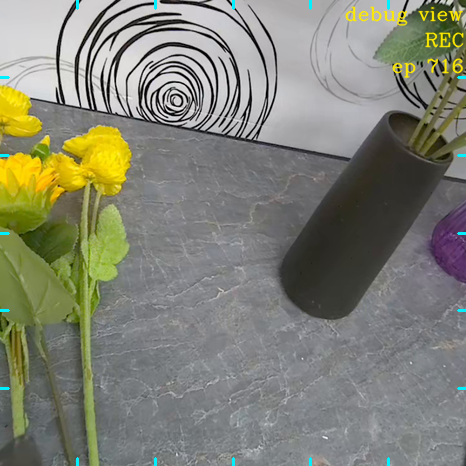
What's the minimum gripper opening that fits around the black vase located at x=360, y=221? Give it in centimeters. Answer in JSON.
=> {"result_cm": 7.9}
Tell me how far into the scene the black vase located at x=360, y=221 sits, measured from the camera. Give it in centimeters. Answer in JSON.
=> {"result_cm": 39.5}
